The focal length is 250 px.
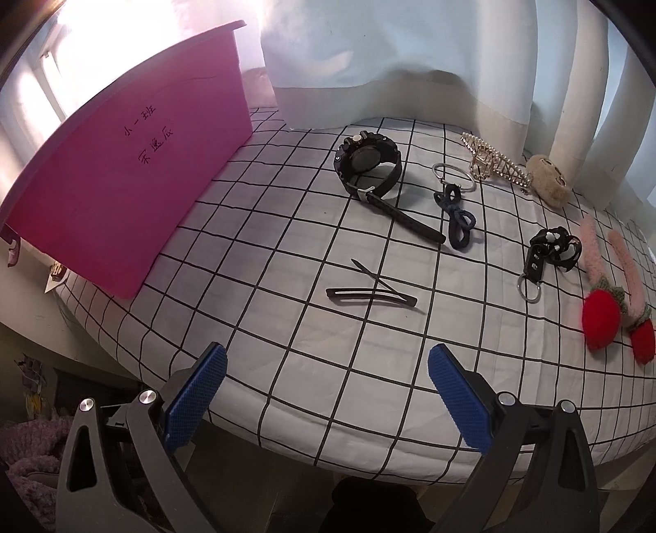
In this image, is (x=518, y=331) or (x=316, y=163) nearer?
(x=518, y=331)

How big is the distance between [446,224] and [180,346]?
10.71 inches

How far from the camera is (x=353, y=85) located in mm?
263

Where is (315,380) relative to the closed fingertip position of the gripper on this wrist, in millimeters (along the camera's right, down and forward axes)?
(-9, 41, 38)

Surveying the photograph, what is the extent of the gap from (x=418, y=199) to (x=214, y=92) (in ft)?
0.863

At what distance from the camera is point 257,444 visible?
15.9 cm

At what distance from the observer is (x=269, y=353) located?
18.1 centimetres

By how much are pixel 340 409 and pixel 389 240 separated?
0.147m

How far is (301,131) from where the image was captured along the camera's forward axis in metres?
0.320

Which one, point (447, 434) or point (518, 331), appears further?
point (518, 331)

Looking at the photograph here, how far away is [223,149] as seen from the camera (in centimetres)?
28.1

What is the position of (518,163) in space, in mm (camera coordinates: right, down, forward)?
(274, -159, 260)

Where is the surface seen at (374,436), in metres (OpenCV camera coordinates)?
(0.032, 0.112, 0.146)

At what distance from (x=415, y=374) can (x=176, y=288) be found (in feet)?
0.744

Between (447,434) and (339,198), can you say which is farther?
(339,198)

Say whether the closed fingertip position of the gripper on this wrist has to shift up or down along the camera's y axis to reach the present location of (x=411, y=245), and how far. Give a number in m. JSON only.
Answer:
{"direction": "up", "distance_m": 0.060}

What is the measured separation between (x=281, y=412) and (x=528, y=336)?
211mm

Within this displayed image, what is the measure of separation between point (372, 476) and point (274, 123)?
456 mm

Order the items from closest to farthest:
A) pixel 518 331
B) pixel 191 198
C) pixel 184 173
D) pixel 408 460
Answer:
1. pixel 408 460
2. pixel 518 331
3. pixel 184 173
4. pixel 191 198

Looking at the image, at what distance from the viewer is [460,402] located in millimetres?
74

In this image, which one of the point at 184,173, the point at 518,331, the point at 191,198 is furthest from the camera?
the point at 191,198

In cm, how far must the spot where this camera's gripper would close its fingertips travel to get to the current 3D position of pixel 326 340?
5.4

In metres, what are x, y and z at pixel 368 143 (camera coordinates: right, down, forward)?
(0.039, -0.127, 0.219)

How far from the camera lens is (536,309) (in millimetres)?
170

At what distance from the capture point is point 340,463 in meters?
0.143

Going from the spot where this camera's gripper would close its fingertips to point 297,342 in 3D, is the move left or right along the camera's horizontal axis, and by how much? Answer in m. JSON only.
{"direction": "left", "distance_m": 0.023}

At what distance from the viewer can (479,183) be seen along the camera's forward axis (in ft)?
0.811
